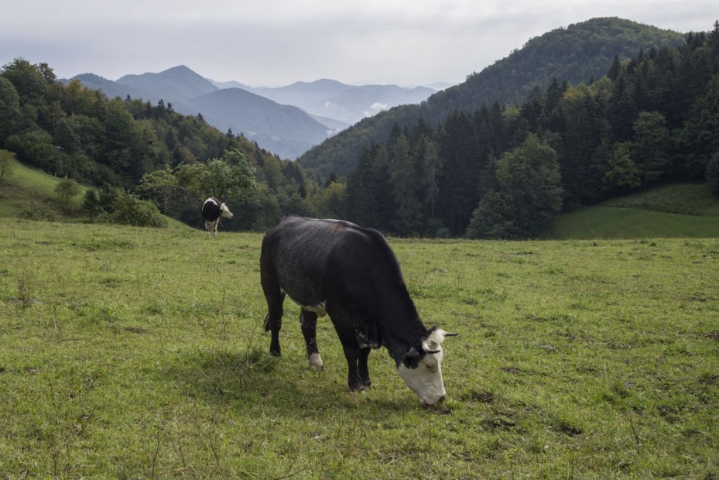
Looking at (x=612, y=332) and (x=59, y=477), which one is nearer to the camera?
(x=59, y=477)

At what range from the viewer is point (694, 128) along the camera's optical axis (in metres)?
71.3

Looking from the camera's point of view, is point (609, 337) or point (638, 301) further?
point (638, 301)

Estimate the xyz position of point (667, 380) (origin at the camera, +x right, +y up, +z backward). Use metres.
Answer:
(5.08, -2.32, -8.48)

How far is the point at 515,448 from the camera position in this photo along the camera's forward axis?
6220 millimetres

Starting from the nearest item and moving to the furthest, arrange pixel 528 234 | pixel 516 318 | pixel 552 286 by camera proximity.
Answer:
pixel 516 318, pixel 552 286, pixel 528 234

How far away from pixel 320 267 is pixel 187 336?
375 centimetres

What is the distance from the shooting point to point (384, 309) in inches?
303

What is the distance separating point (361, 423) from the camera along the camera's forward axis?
6.76 m

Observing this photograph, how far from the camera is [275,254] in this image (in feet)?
30.6

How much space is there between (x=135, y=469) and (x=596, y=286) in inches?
591

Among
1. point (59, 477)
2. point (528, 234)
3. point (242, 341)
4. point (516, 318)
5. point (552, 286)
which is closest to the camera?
point (59, 477)

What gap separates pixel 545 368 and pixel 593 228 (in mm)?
64364

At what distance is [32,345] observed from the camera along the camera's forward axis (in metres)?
8.76

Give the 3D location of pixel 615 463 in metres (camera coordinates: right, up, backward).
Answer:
(2.88, -2.51, -5.79)

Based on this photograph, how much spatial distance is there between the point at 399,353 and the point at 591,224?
227 ft

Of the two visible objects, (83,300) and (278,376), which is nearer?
(278,376)

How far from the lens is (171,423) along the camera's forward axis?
6.30 meters

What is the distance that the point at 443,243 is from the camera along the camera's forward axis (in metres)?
29.4

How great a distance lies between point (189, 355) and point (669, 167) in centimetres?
8089

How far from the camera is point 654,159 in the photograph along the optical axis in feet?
242

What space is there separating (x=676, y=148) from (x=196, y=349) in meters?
81.3

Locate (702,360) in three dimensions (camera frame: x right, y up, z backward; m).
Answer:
(6.22, -2.18, -9.33)
